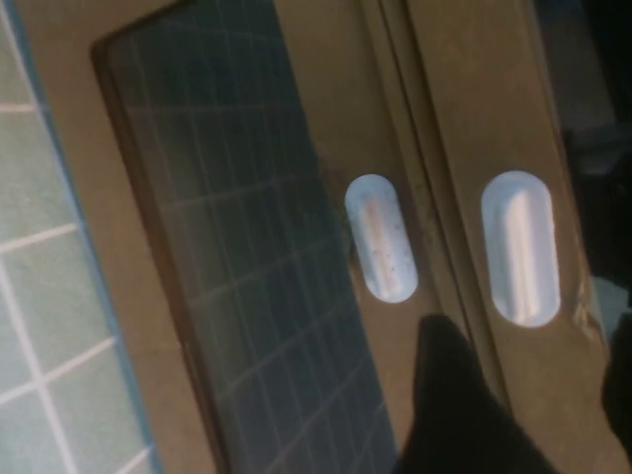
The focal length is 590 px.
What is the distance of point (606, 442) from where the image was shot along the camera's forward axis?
15.4 centimetres

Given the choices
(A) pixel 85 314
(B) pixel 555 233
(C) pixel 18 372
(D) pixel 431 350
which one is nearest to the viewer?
(D) pixel 431 350

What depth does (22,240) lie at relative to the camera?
0.219m

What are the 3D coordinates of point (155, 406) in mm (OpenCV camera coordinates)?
(-59, 63, 233)

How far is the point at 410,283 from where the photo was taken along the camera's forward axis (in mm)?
166

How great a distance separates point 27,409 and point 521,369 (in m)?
0.164

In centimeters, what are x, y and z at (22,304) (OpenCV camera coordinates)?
(-10.2, 2.2, 21.5)

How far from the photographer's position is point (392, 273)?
0.543 feet

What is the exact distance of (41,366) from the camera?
8.53 inches

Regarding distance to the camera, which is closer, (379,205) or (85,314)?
(379,205)

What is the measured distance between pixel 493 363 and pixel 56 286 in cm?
16.0

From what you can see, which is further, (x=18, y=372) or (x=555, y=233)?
(x=18, y=372)

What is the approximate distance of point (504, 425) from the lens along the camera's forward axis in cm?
6.9

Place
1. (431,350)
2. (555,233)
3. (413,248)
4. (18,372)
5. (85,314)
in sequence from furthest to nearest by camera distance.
(85,314) > (18,372) > (413,248) > (555,233) > (431,350)

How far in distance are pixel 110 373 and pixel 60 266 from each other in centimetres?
4.7

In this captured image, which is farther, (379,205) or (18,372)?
(18,372)

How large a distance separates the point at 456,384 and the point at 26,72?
21.6cm

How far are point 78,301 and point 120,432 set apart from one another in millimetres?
54

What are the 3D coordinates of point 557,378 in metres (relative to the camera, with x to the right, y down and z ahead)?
(0.064, 0.035, 0.154)

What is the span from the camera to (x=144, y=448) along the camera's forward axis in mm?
246

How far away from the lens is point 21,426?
0.207 m

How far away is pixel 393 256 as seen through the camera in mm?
164

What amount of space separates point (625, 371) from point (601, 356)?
0.040 m
